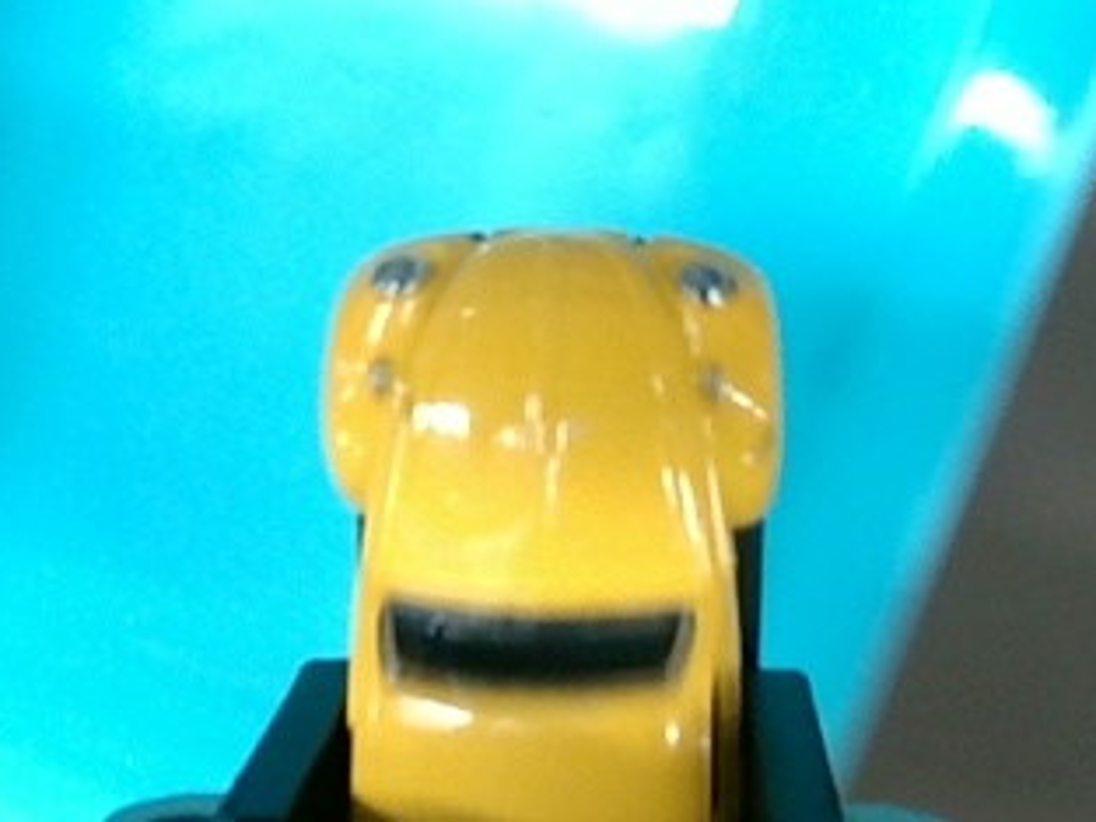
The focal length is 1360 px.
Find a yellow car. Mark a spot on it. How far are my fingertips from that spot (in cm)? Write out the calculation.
Where the fingertips would meet: at (552, 789), depth: about 16.4 cm
Yellow car: at (551, 404), depth: about 13.5 cm
Ahead = object depth - fingertip depth = 13.5 - 16.4 = -2.9 cm
Right of the fingertips: about 0.2 cm
Down from the fingertips: about -5.0 cm
Total distance = sqrt(ahead^2 + right^2 + down^2) = sqrt((-2.9)^2 + 0.2^2 + (-5.0)^2) = 5.8 cm
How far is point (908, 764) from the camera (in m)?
0.317
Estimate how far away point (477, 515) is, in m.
0.133
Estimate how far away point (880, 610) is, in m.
0.219
